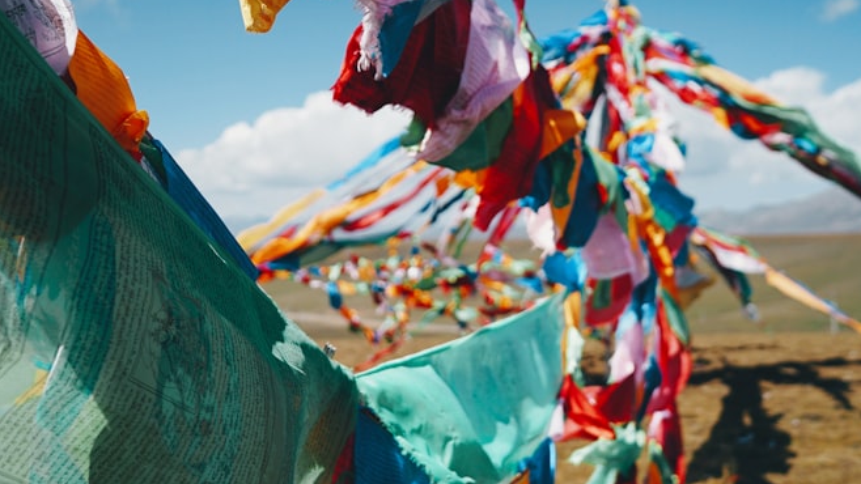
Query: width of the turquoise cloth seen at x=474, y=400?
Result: ~0.36 metres
